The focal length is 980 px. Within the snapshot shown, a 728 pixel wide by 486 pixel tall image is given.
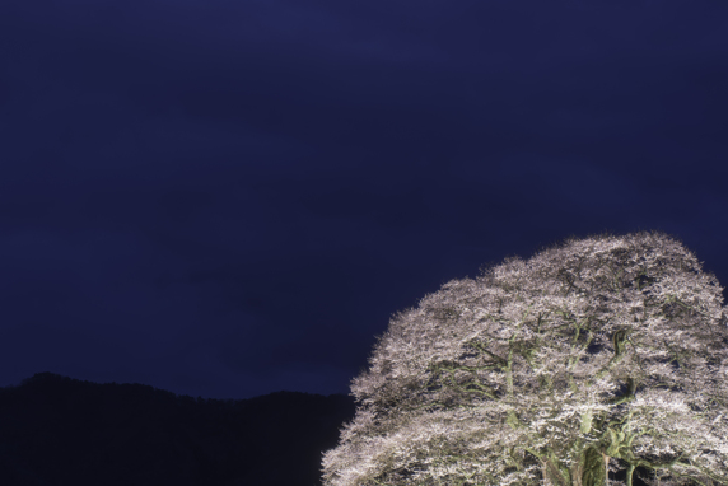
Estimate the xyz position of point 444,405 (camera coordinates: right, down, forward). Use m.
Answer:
(2.91, 5.94, 36.55)

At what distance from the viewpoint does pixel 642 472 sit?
4533 centimetres

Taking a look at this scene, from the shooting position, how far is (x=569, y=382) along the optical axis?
3405 centimetres

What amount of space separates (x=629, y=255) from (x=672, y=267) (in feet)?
4.80

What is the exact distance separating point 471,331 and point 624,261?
5.93 metres

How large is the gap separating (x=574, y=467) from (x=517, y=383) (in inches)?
134

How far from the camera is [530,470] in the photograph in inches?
1408

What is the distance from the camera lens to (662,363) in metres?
34.8

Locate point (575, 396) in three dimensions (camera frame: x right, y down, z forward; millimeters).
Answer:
(6788, 4940, 32607)

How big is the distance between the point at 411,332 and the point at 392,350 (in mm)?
954

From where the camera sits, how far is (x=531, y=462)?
37.6 meters

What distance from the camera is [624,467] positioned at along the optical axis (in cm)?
3843

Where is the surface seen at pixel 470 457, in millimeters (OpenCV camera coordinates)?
(3579, 7319, 34221)

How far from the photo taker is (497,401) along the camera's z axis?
3406cm

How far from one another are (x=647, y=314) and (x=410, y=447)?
927cm

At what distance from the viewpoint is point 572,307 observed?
33.9 m

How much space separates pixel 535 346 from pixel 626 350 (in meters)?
3.03

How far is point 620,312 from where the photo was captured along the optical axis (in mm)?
34405
